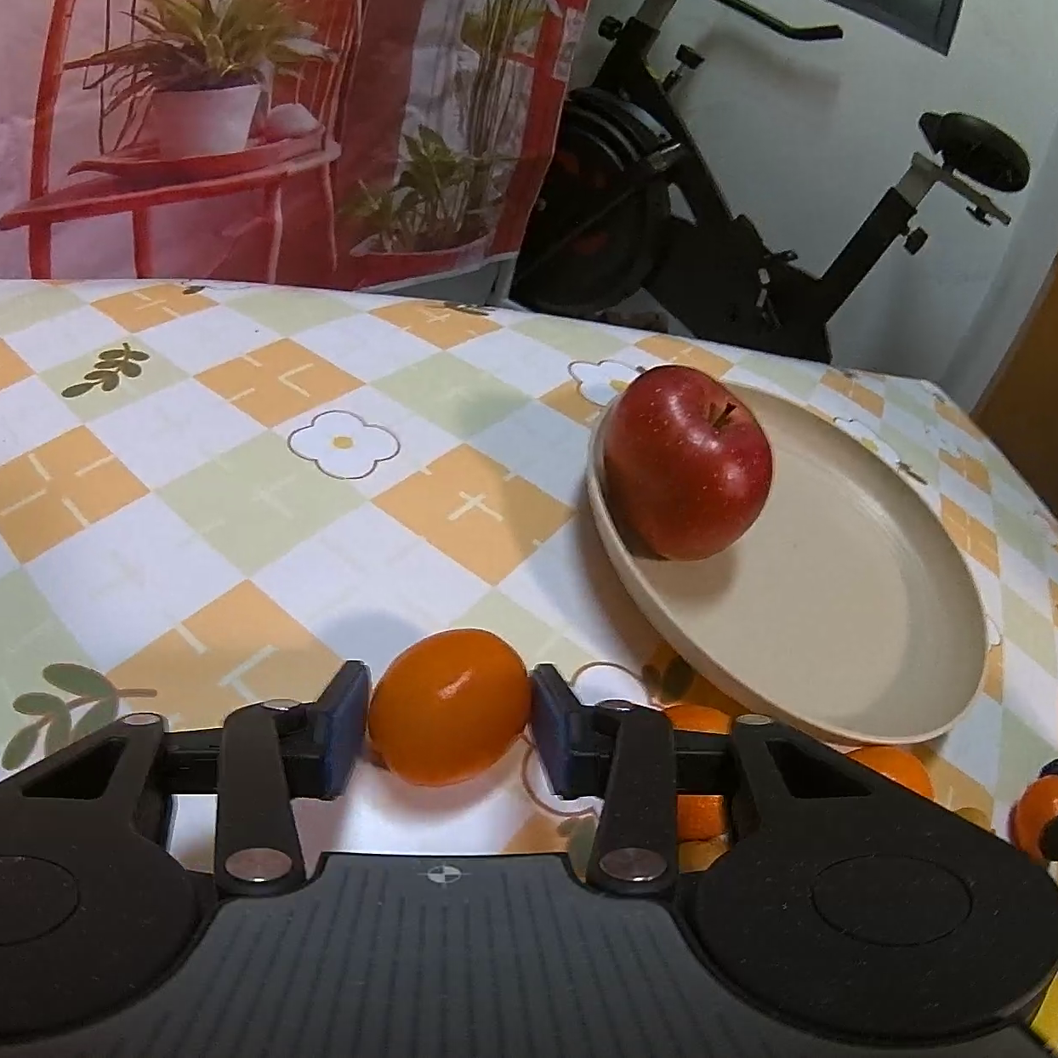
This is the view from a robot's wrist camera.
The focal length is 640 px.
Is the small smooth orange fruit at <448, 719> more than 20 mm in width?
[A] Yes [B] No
[A]
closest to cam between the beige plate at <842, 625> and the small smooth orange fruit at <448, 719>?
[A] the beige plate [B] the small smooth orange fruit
[B]
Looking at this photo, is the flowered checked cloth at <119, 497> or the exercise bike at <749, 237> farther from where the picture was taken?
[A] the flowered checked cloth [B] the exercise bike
[B]
